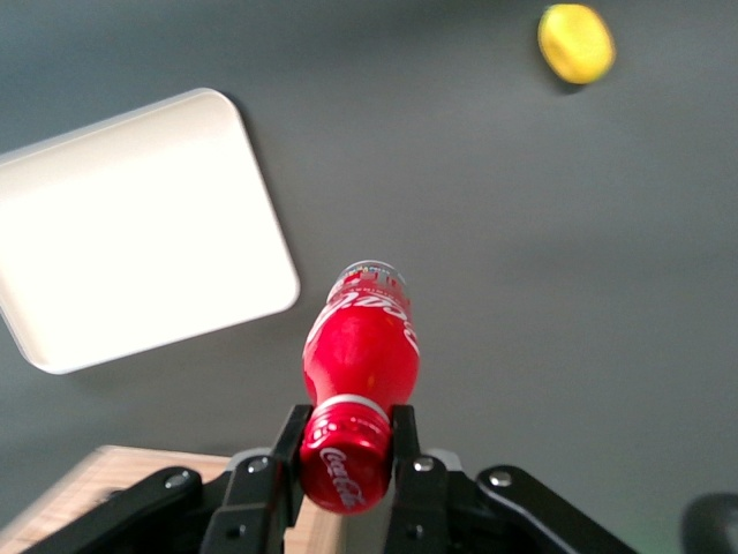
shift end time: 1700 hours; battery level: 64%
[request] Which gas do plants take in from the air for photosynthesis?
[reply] Carbon dioxide
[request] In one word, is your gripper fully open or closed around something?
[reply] Closed
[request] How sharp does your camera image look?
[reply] Slightly soft and blurry
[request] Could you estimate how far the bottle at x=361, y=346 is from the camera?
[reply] 16.1 cm
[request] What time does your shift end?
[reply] My shift ends at 1700 hours.
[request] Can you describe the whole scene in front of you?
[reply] I'm looking down at a plain grey surface, with a red Coca-Cola bottle between my black gripper fingers. A white tray with rounded corners lies to the left, and a small yellow object sits at the upper right. Part of a light wooden object shows at the lower left, beneath my gripper.
